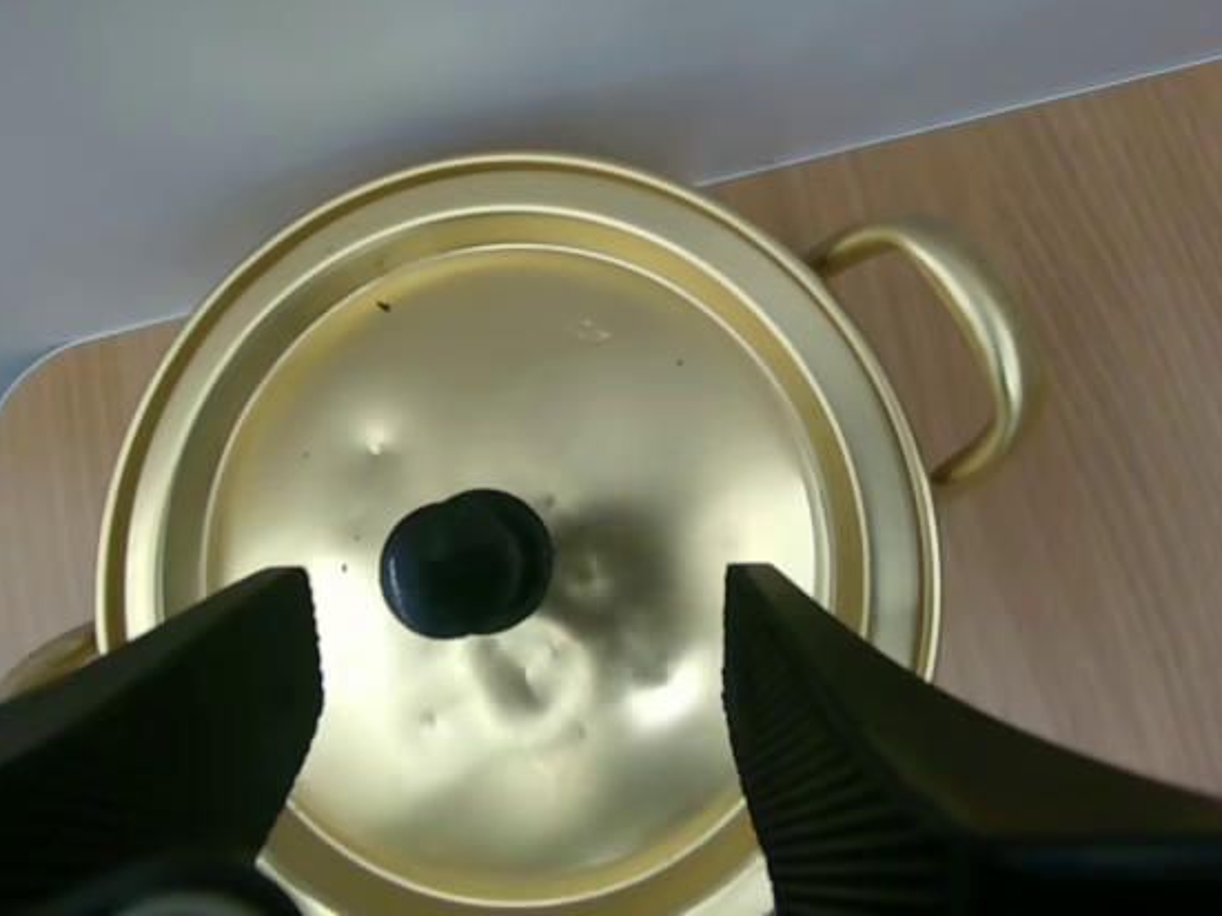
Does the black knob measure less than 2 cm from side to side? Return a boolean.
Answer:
false
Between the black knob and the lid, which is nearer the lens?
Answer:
The black knob sits closer.
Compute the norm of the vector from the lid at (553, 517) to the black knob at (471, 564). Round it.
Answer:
Roughly 3 cm.
